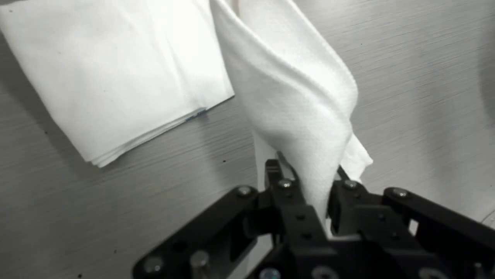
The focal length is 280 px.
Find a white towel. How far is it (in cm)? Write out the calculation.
Position in the image: (294, 86)
Opposite edges: (247, 117), (356, 85)
Apparent size = sqrt((356 - 247)^2 + (117 - 85)^2) = 114 px
True size ≈ 5.9 cm
Depth = focal length * true size / apparent size = 280 * 5.9 / 114 = 14.5 cm
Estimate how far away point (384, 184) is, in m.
0.379
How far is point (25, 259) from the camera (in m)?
0.267
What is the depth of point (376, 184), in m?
0.375
